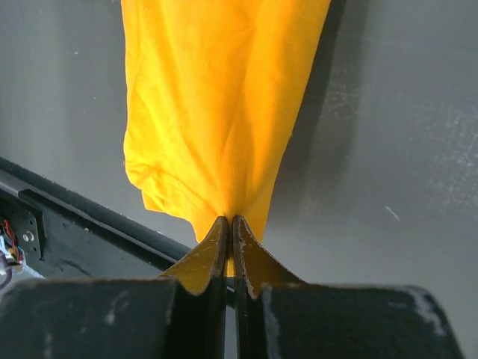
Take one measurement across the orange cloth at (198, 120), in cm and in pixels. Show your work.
True span ≈ 10.2 cm
Endpoints: (128, 120), (294, 120)
Span in the image = 294 - 128 = 166 px
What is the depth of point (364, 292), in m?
0.033
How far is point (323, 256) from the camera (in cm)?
20.5
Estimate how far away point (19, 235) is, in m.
0.388
